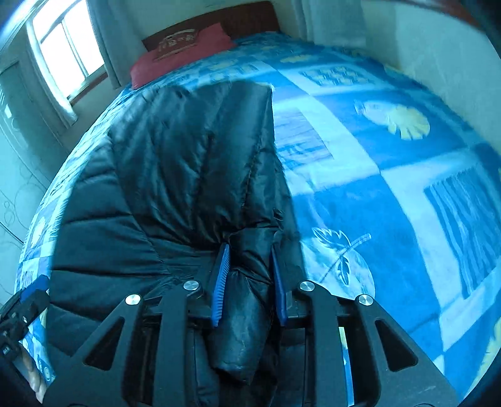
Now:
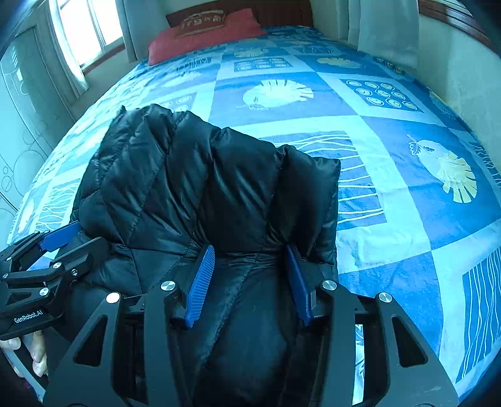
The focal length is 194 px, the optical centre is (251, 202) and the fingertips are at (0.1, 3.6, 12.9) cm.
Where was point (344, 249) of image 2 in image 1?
[298, 179]
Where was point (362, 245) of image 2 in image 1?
[314, 174]
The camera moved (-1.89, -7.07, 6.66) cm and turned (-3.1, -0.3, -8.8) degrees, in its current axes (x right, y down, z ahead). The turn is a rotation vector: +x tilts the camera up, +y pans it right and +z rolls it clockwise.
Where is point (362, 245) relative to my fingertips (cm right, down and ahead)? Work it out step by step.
Same point in image 1: (314, 174)
Lens distortion: too large to triangulate
Depth ≈ 15.1 cm
Right of the camera ≈ 10.0 cm
Down from the camera ≈ 3.9 cm
From the fingertips = (right, down, depth) - fingertips = (10.0, 3.9, 15.1) - (0.1, 3.6, 12.9) = (9.9, 0.3, 2.2) cm
Between the fingers? no
